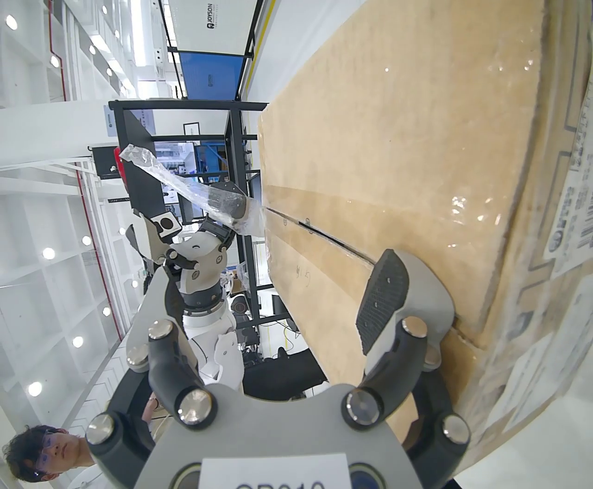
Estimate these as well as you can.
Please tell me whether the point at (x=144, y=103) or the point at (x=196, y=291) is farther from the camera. That's the point at (x=144, y=103).
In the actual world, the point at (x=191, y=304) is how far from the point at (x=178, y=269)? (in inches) That's roughly 2.4 inches.
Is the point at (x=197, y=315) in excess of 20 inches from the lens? No
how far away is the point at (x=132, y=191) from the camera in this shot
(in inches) Maybe 26.4 inches.
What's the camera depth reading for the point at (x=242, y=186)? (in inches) Around 30.0 inches.
